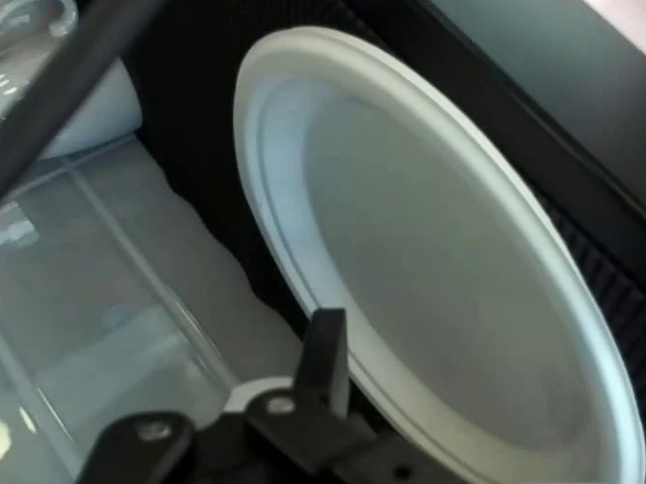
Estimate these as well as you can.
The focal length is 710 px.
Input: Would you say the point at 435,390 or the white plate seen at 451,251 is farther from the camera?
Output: That's the point at 435,390.
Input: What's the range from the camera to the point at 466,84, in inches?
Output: 8 inches from the camera.
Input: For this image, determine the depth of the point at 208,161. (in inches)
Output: It's 18 inches away.
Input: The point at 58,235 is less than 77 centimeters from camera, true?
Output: yes
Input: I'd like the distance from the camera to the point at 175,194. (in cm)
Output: Estimated at 56 centimeters.
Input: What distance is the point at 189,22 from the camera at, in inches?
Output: About 14 inches from the camera.
